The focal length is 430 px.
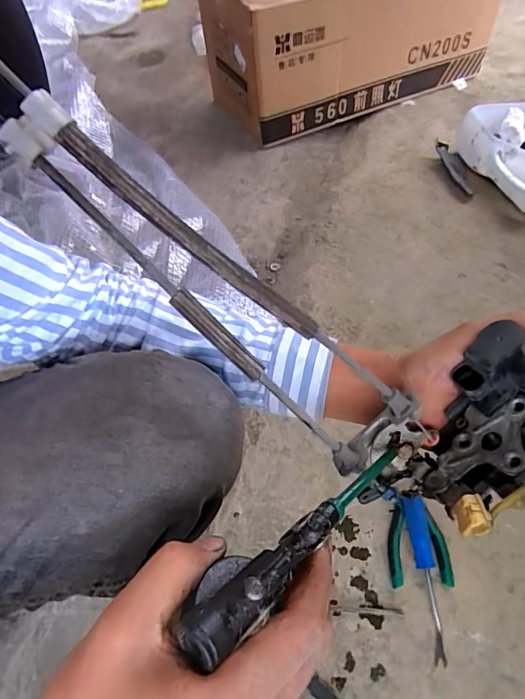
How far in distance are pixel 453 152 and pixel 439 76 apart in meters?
0.340

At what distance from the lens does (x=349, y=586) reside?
531 millimetres

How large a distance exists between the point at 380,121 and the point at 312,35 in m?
0.291

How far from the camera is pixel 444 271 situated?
0.798m

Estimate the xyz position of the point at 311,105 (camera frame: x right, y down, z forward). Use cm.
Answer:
(13.0, -59.0, 102.8)

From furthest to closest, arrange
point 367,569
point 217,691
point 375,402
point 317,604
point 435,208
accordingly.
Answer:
point 435,208
point 367,569
point 375,402
point 317,604
point 217,691

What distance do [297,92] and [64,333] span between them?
3.014 feet

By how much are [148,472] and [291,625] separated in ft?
0.317

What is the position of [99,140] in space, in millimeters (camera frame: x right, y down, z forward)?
(-391, -520, 1115)

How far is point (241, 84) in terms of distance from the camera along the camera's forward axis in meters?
1.019

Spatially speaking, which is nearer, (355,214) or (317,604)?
(317,604)

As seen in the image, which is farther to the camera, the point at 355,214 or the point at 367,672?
the point at 355,214

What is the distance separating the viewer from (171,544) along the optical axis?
0.632ft

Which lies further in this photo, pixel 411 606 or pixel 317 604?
pixel 411 606

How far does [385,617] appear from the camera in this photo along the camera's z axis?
0.507 m

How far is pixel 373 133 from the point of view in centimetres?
108.5

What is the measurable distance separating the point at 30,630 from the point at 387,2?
130.0cm

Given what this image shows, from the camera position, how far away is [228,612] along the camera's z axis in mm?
170

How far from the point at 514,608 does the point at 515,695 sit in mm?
88

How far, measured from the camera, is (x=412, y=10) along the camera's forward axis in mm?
970

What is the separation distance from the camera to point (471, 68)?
1.178 meters

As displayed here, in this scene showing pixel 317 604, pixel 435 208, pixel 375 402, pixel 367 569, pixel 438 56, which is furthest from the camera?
pixel 438 56

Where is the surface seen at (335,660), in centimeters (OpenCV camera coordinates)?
(9.0, 36.2, 49.1)
